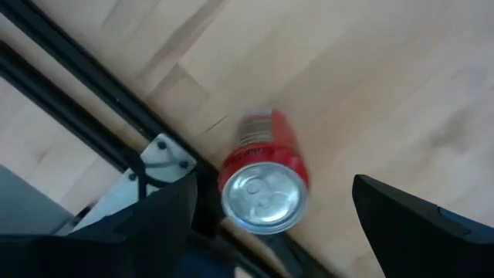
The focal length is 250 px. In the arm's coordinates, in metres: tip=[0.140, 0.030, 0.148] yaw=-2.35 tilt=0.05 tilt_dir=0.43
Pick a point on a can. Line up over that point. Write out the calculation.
Can: at (263, 180)
Where the gripper would land: (268, 137)
Gap right in the picture ≈ -0.003 m
Gap up in the picture ≈ -0.020 m
Picture right, in the arm's axes = (cos(yaw), sin(yaw)) = (cos(-2.35), sin(-2.35)) = (-0.703, -0.711)
Picture up, in the arm's axes = (-sin(yaw), cos(yaw)) = (0.711, -0.703)
Move = gap right × picture right + gap up × picture up = -0.003 × (-0.703, -0.711) + (-0.020) × (0.711, -0.703) = (-0.012, 0.016) m
New position = tip + move = (0.140, 0.030) + (-0.012, 0.016) = (0.128, 0.046) m
Length of the move = √((-0.012)² + 0.016²) = 0.02000 m
Lined up before moving (within 0.02 m)? 0.02000 ≥ 0.02, so no
